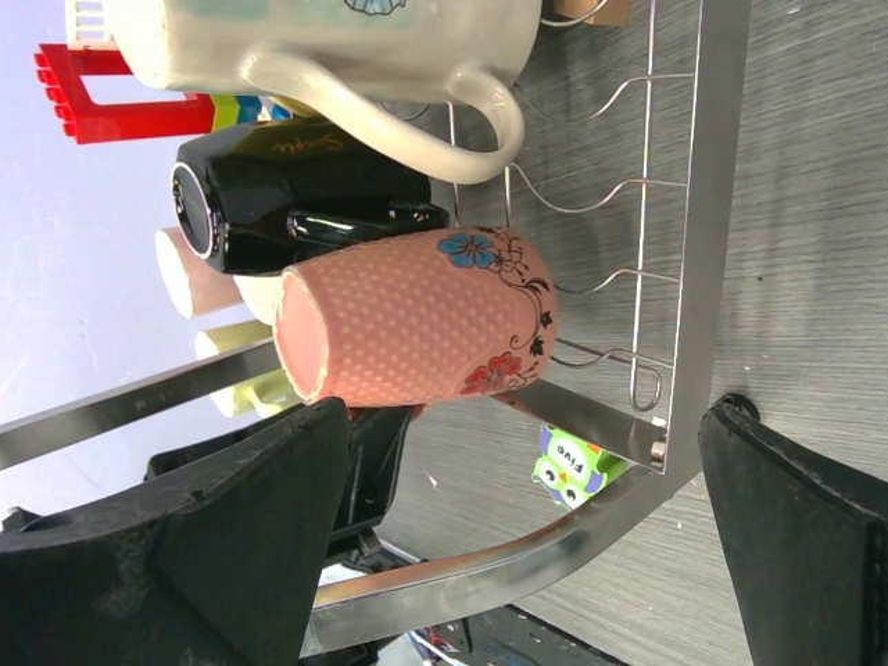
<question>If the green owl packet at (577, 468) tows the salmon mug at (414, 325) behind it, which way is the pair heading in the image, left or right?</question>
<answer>right</answer>
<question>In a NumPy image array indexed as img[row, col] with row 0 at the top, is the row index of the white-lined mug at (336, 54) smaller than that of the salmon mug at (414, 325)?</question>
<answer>yes</answer>
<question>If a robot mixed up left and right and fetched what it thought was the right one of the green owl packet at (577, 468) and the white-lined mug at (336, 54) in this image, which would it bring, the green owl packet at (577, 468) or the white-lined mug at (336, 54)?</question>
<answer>the white-lined mug</answer>
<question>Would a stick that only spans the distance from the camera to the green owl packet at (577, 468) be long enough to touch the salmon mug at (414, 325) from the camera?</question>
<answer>yes</answer>
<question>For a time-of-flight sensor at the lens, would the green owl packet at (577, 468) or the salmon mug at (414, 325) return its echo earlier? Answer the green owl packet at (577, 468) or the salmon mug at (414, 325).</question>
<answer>the salmon mug</answer>
